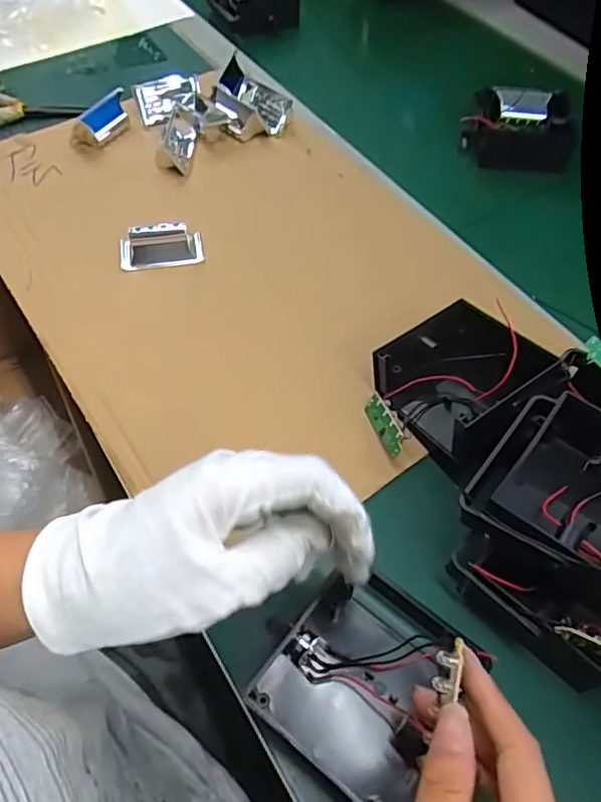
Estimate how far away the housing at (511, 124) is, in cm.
58.5
